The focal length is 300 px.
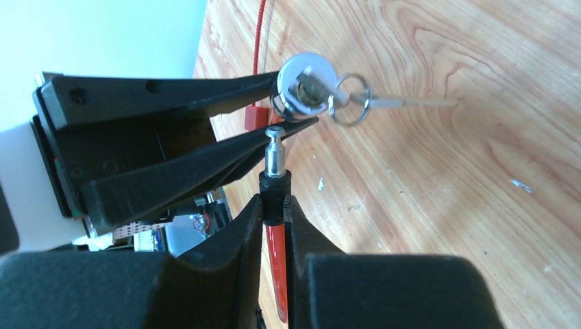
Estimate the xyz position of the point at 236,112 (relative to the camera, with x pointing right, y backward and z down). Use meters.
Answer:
(-0.079, -0.457, -0.077)

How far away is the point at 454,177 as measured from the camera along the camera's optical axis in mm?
171

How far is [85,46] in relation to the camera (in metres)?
0.585

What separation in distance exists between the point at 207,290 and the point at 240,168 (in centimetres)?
15.2

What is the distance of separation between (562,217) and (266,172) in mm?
135

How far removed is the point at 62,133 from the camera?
0.128 m

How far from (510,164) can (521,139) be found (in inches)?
0.51

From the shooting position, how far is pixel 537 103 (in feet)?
0.448

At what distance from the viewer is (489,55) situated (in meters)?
0.153

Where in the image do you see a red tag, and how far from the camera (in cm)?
(255, 115), 36.0 cm

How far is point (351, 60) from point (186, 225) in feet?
2.229

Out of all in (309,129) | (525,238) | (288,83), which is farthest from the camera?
(309,129)

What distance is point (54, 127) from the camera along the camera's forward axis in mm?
127

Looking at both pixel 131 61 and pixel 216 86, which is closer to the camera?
pixel 216 86

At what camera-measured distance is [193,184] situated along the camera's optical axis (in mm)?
150

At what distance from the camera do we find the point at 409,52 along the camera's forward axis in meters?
0.194

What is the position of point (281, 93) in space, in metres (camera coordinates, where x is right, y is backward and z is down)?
(-0.002, -0.114, -0.027)

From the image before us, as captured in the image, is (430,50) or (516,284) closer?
(516,284)
